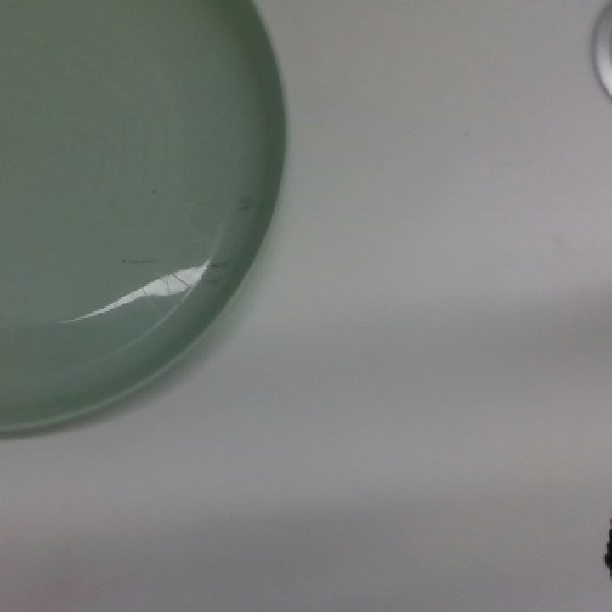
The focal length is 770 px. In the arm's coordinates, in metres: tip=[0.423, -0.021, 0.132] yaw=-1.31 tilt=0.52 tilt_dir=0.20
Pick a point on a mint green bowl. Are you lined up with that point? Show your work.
Mint green bowl: pixel (5, 155)
Spot straight below the gripper: (276, 477)
Offset right in the image ≈ -0.092 m
Offset up in the image ≈ 0.108 m
Image right, in the arm's axes = (cos(yaw), sin(yaw)) = (cos(-1.31), sin(-1.31)) = (0.258, -0.966)
Image up, in the arm's axes = (-sin(yaw), cos(yaw)) = (0.966, 0.258)
Move = offset right * image right + offset up * image up = -0.092 * (0.258, -0.966) + 0.108 * (0.966, 0.258) = (0.081, 0.117) m
New position = tip + move = (0.423, -0.021) + (0.081, 0.117) = (0.504, 0.096) m
Length of the move = sqrt(0.081^2 + 0.117^2) = 0.142 m
Lined up (within 0.02 m)? 0.142 >= 0.02, so no
